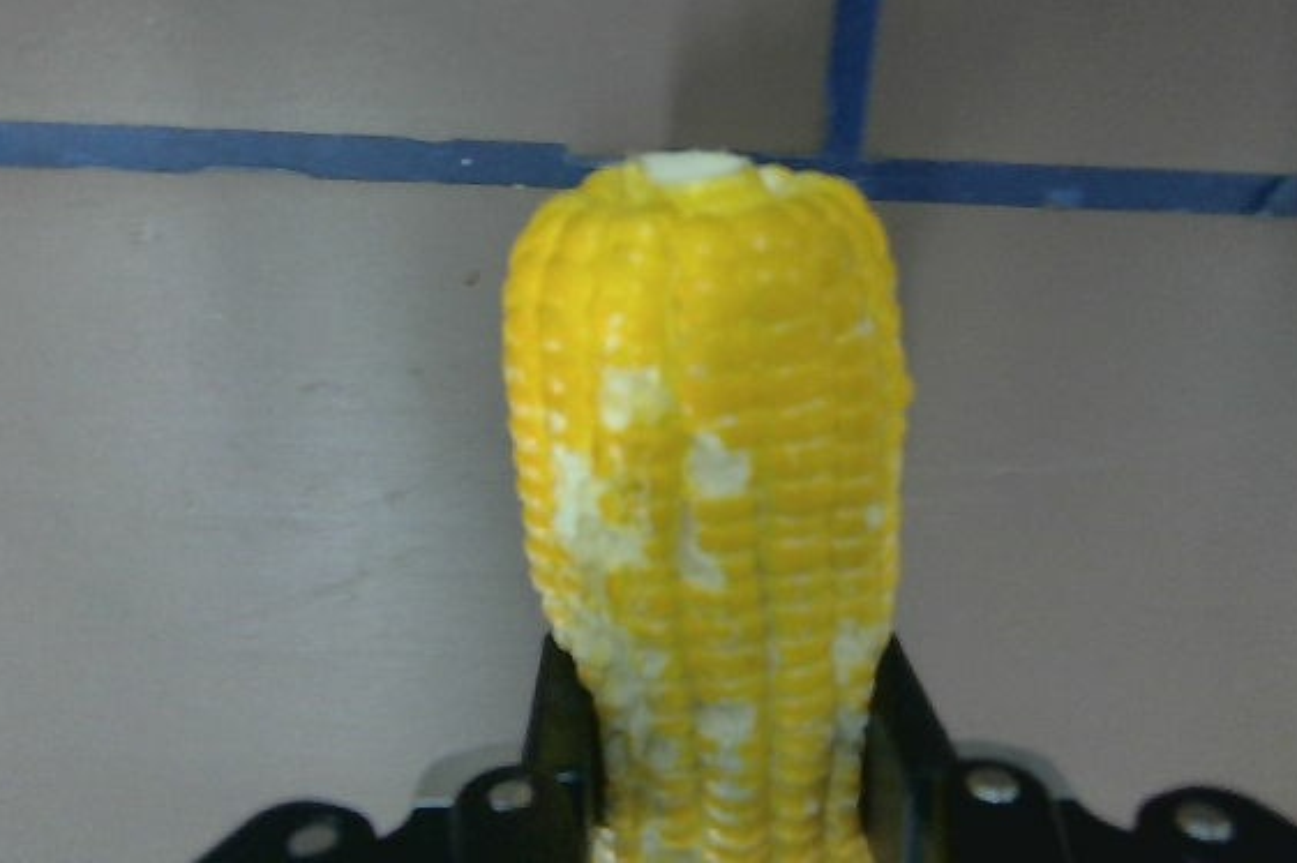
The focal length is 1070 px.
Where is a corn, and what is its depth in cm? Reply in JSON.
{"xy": [707, 384], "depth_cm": 13.6}
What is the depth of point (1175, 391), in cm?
24.1
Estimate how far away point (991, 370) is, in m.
0.238
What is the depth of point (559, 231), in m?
0.146
